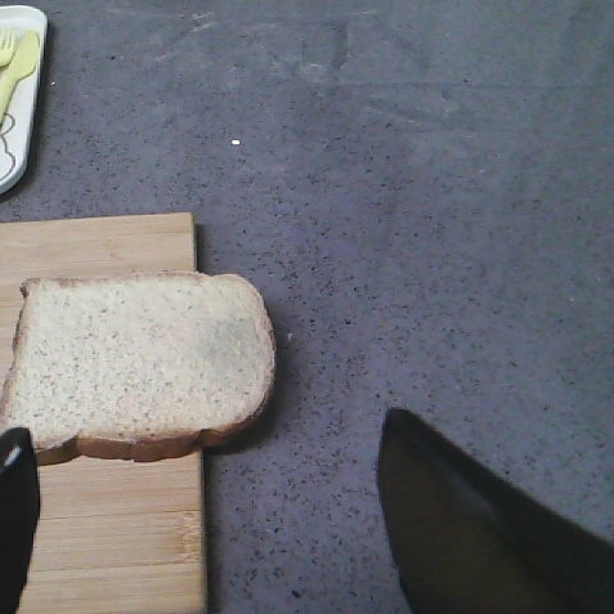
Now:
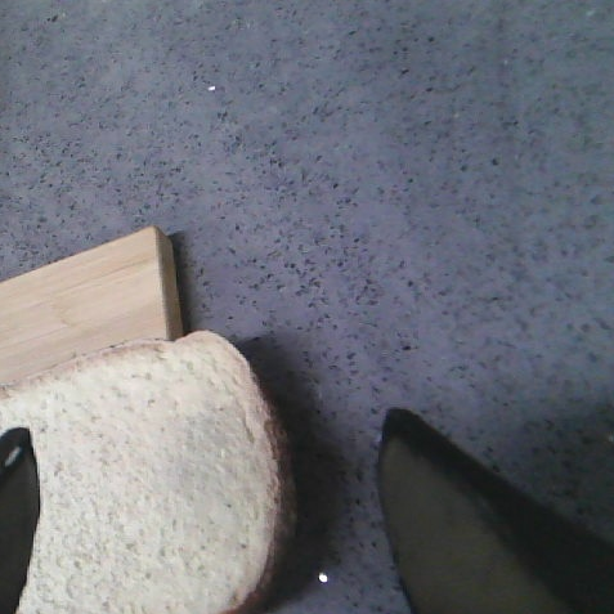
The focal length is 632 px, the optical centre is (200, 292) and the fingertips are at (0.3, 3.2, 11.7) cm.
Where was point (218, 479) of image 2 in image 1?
[234, 356]
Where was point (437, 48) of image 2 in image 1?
[390, 163]
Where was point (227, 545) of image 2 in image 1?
[236, 391]
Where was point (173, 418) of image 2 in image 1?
[205, 319]
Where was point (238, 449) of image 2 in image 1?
[249, 342]
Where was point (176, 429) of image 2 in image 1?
[207, 325]
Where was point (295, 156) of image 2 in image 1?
[291, 199]
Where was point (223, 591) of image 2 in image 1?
[231, 413]
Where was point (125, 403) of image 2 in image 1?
[171, 305]
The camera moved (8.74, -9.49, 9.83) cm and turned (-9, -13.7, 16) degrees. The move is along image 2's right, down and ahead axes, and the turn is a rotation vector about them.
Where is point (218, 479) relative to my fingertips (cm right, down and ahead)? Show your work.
Same point in image 1: (234, 356)
Lens distortion: small
Corrected for the turn = (234, 356) rotated by (9, 13.7, -16) degrees = (392, 224)
Disparity in y = 224 - 479 = -255 px
Pixels from centre = 224 - 292 = -68 px
Depth = (focal length · move down - pixels from centre · move ahead) / disparity = (632 · (-9.49) - (-68) · 9.83) / (-255) = (-5997.68 - (-668.44)) / (-255) = -5329.24 / (-255) = 20.9 cm
Right of the camera = (x - centre x) · depth / focal length = (218 - 200) · 20.9 / 632 = 0.6 cm
Down from the camera = (y - centre y) · depth / focal length = (479 - 292) · 20.9 / 632 = 6.2 cm
Offset = (right, down, depth) - fingertips = (0.6, 6.2, 20.9) - (0.3, 3.2, 11.7) = (0.3, 3.0, 9.2) cm
Would the fingertips close on that exact spot? no
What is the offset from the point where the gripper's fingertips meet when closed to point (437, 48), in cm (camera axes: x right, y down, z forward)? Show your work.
Same point in image 1: (390, 163)
Lens distortion: small
Corrected for the turn = (390, 163) rotated by (9, 13.7, -16) degrees = (518, -44)
Disparity in y = -44 - 48 = -92 px
Pixels from centre = -44 - 292 = -336 px
Depth = (focal length · move down - pixels from centre · move ahead) / disparity = (632 · (-9.49) - (-336) · 9.83) / (-92) = (-5997.68 - (-3302.88)) / (-92) = -2694.8 / (-92) = 29.3 cm
Right of the camera ≈ 10.8 cm
Down from the camera ≈ -11.2 cm
Offset = (right, down, depth) - fingertips = (10.8, -11.2, 29.3) - (0.3, 3.2, 11.7) = (10.5, -14.4, 17.6) cm
Would the fingertips close on that exact spot? no
